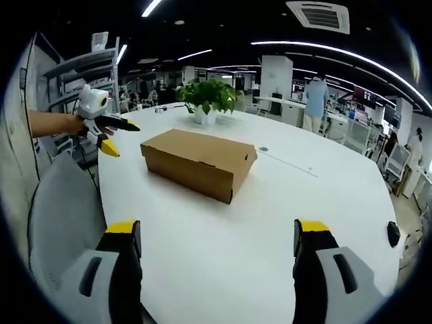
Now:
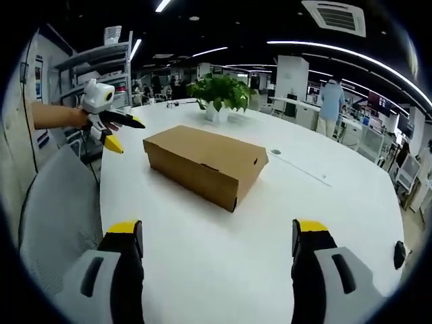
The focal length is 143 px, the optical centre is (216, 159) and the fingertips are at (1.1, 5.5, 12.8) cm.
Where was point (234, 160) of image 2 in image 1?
[227, 157]
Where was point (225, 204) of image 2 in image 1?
[221, 196]
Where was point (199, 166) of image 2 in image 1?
[197, 164]
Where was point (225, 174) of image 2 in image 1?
[221, 169]
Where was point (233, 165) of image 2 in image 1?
[228, 161]
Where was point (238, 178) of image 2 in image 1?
[233, 171]
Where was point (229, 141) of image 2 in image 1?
[221, 141]
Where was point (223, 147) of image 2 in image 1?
[216, 146]
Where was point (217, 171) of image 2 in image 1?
[214, 167]
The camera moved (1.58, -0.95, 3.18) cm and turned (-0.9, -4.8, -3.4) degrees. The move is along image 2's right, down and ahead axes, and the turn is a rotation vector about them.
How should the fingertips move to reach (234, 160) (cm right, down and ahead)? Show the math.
Same point in image 1: (227, 157)
Lens distortion: small
Corrected for the turn = (227, 157) rotated by (0.9, 4.8, 3.4) degrees = (239, 156)
Disparity in x = 239 - 234 = 5 px, too small to triangulate
Depth: about 28.2 cm
Right of the camera = (x - centre x) * depth / focal length = (234 - 216) * 28.2 / 143 = 3.5 cm
Down from the camera = (y - centre y) * depth / focal length = (160 - 159) * 28.2 / 143 = 0.2 cm
Offset = (right, down, depth) - fingertips = (3.5, 0.2, 28.2) - (1.1, 5.5, 12.8) = (2.4, -5.3, 15.4) cm
If I closed now, would that point be between the fingertips? no
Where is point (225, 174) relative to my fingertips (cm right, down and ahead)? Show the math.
Same point in image 1: (221, 169)
Lens distortion: small
Corrected for the turn = (221, 169) rotated by (0.9, 4.8, 3.4) degrees = (232, 167)
Disparity in x = 232 - 225 = 7 px, too small to triangulate
Depth: about 24.2 cm
Right of the camera = (x - centre x) * depth / focal length = (225 - 216) * 24.2 / 143 = 1.5 cm
Down from the camera = (y - centre y) * depth / focal length = (174 - 159) * 24.2 / 143 = 2.5 cm
Offset = (right, down, depth) - fingertips = (1.5, 2.5, 24.2) - (1.1, 5.5, 12.8) = (0.4, -3.0, 11.4) cm
If I closed now, would that point be between the fingertips? no
